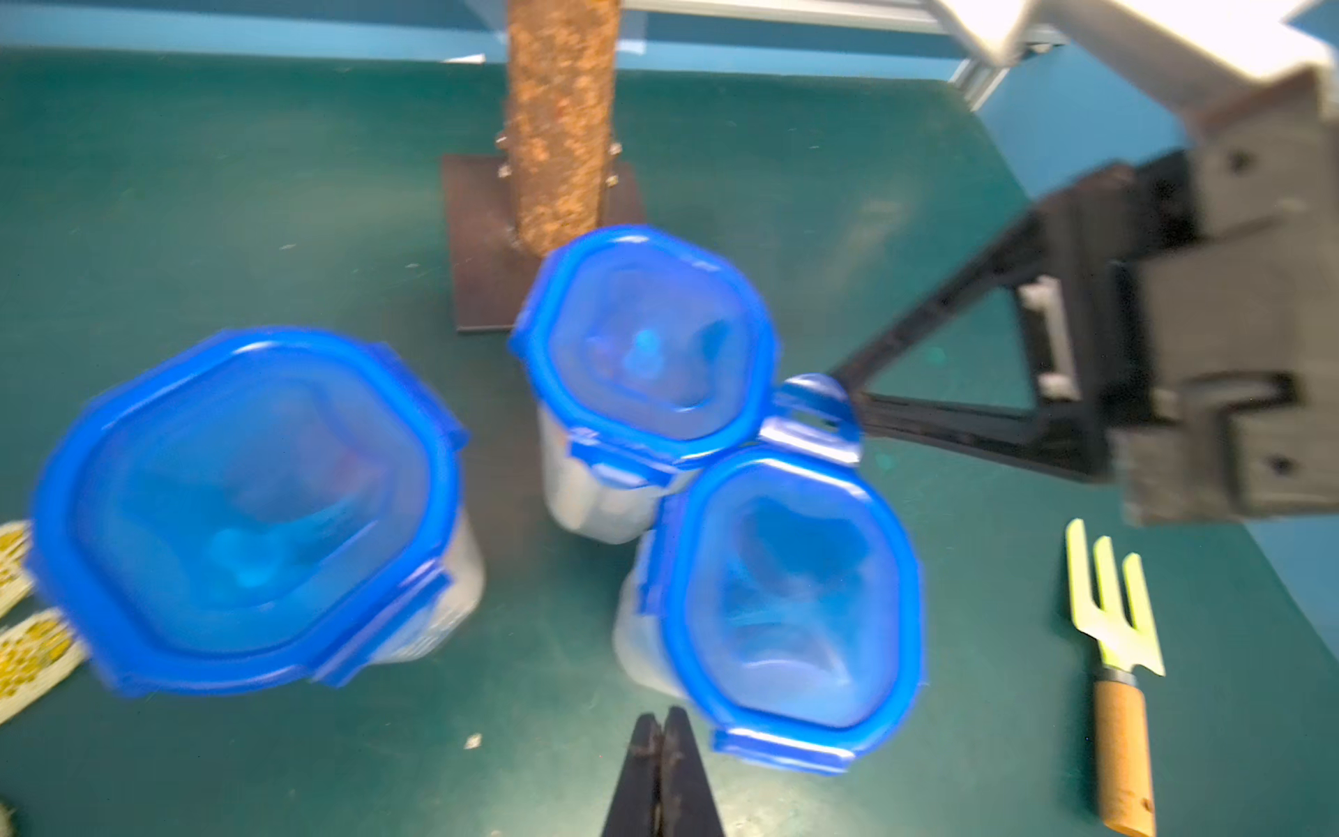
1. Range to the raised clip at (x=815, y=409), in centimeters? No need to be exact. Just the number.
15
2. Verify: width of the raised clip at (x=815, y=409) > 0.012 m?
yes
